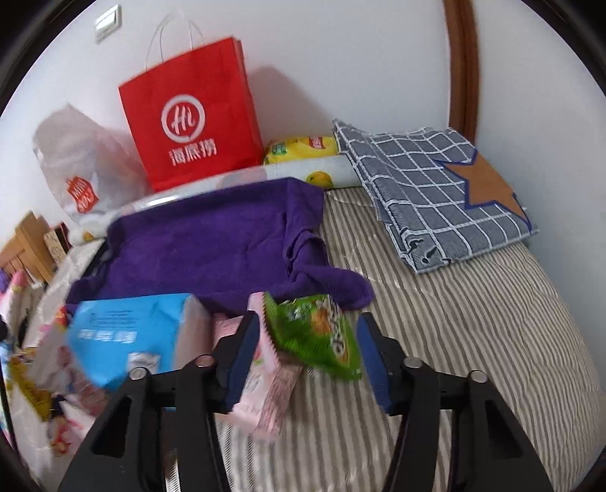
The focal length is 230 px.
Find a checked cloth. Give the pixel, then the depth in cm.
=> (435, 189), 28.2 cm
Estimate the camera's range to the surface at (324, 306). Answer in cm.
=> ~15.8 cm.
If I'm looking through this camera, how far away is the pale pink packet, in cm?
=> ~13.2 cm.
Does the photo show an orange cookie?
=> No.
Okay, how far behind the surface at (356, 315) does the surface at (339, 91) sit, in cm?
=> ~19.5 cm.
